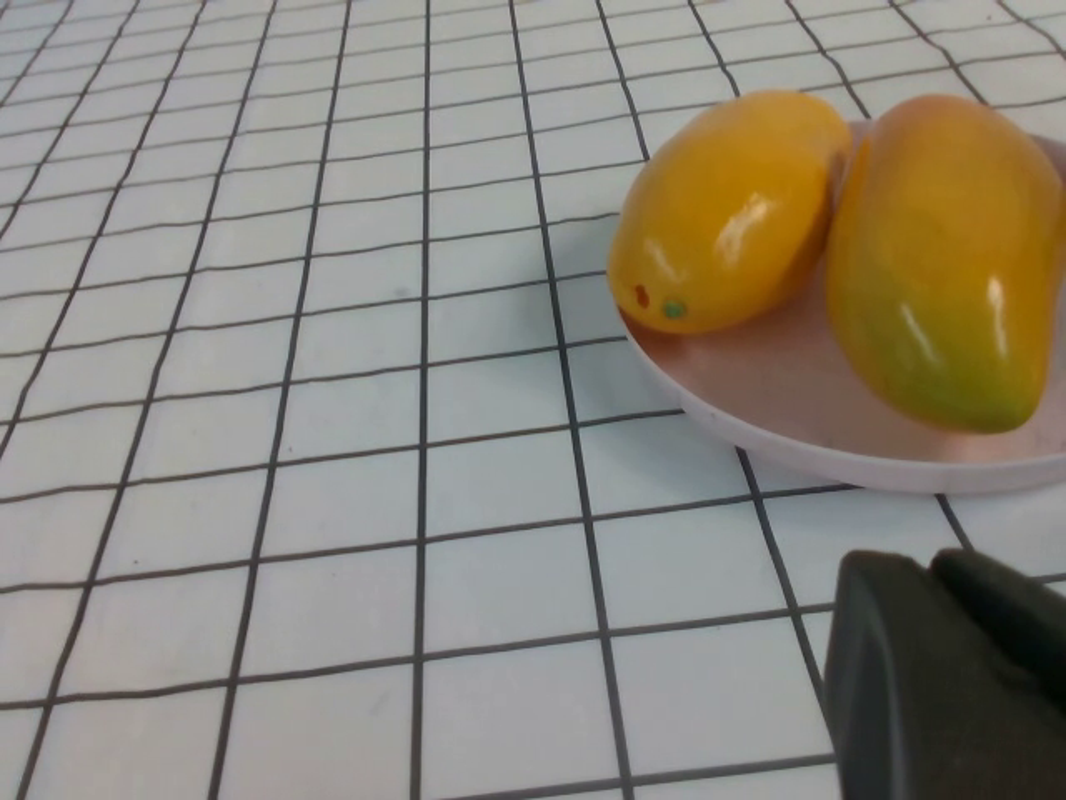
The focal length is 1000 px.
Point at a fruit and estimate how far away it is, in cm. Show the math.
Location: (723, 225)
Endpoints: (633, 184), (825, 239)
Size in the image = sqrt((825 - 633)^2 + (239 - 184)^2) = 200 px
Actual size: about 6.2 cm
Distance from the camera = focal length * actual size / size in the image = 1000 * 6.2 / 200 = 31.0 cm
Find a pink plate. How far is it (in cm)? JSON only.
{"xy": [768, 384], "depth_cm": 31.7}
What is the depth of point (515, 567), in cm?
28.0
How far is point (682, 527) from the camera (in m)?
0.282
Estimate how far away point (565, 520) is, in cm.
28.9
